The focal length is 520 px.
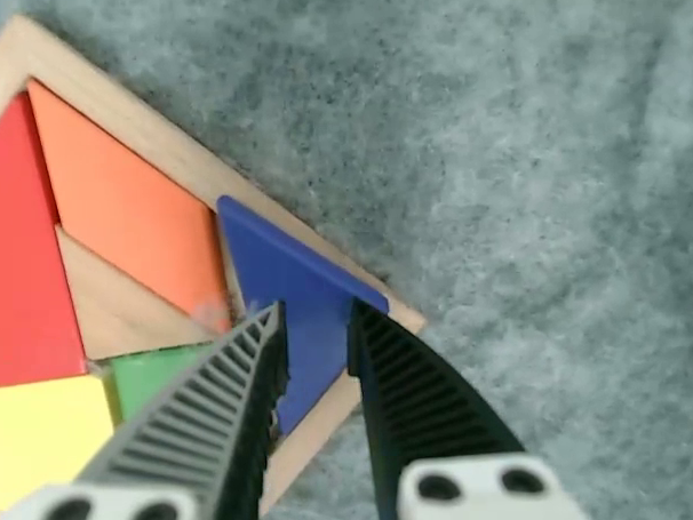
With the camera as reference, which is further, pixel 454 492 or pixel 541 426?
pixel 541 426

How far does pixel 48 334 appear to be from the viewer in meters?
0.137

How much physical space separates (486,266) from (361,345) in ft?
0.144

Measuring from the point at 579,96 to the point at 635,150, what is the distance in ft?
0.064

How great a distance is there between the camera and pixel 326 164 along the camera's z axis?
0.130 m

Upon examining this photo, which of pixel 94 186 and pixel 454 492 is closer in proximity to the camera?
pixel 454 492

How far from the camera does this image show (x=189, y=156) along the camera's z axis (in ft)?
0.410

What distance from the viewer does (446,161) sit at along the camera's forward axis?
129mm

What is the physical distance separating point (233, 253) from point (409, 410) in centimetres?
5.9

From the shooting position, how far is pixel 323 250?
13.2 centimetres

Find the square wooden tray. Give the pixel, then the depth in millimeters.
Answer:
(170, 153), 125 millimeters

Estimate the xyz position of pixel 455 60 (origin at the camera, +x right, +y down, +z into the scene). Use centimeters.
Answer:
(2.6, -4.7, 12.3)

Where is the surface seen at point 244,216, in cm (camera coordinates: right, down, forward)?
(-2.5, -1.1, 12.5)

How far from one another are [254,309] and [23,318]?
62mm

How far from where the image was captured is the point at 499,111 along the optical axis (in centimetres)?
12.6

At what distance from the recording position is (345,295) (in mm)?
130

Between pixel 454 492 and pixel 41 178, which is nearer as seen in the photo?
pixel 454 492

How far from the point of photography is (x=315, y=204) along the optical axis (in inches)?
5.24
